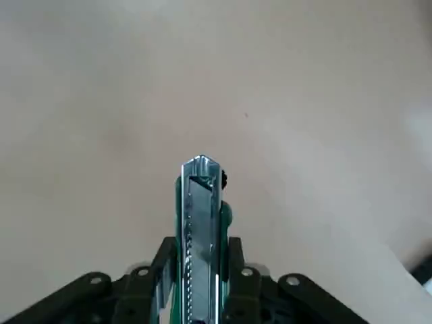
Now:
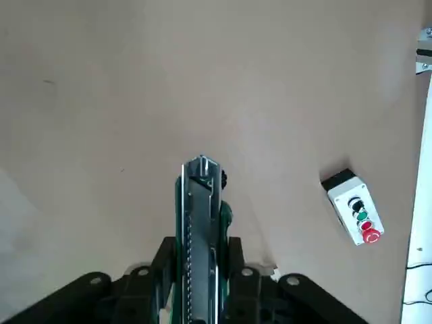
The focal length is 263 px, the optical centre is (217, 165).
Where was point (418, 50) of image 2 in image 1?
out of view
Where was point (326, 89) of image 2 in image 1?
[372, 194]
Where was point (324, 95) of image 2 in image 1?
[372, 199]
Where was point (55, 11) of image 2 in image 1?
[103, 230]
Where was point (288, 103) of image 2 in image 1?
[337, 220]
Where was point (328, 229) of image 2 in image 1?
out of view
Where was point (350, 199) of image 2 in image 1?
out of view
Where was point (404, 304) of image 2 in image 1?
out of view
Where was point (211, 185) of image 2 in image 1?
moved
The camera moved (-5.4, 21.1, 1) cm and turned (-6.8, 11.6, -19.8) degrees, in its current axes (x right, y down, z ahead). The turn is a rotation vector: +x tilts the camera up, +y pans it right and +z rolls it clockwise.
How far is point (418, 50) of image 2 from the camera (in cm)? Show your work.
In image 1: out of view, so can't triangulate
Estimated depth ≈ 47.1 cm
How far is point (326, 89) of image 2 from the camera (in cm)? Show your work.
In image 1: (372, 194)
Lens distortion: small
With the camera's turn undone = (372, 194) rotated by (6.8, -11.6, 19.8) degrees = (295, 199)
Shift in y = 199 − 89 = 110 px
Pixels from centre = 199 − 165 = 34 px
Depth = (focal length × move down − pixels from centre × move ahead) ÷ shift = (263 × 21.1 − 34 × 1) ÷ 110 = (5549.3 − 34) ÷ 110 = 5515.3 ÷ 110 = 50.1 cm
